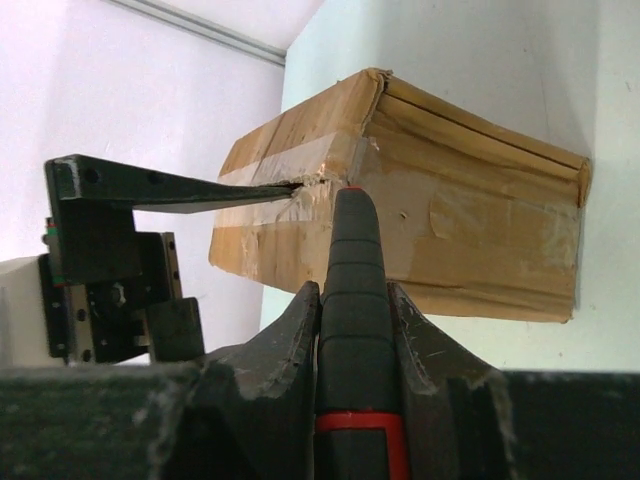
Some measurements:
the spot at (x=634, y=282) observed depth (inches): 11
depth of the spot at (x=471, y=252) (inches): 10
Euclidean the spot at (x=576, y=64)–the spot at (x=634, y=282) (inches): 7
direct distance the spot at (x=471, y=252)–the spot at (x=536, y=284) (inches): 3
